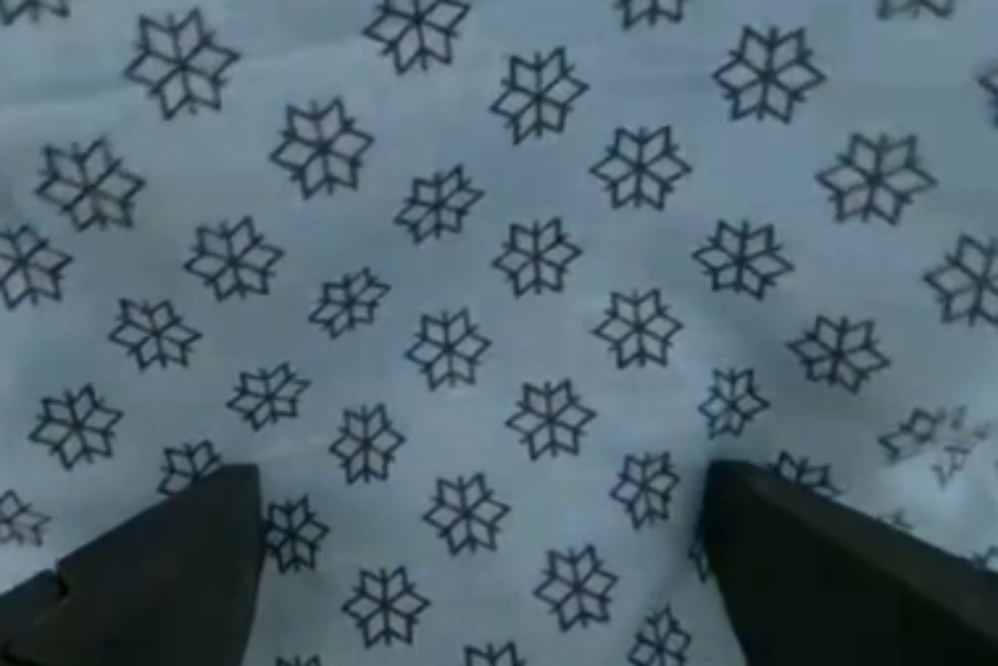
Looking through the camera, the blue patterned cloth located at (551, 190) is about 0.095 m away.
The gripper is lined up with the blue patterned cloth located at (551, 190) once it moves 0.008 m to the right and 0.040 m up.
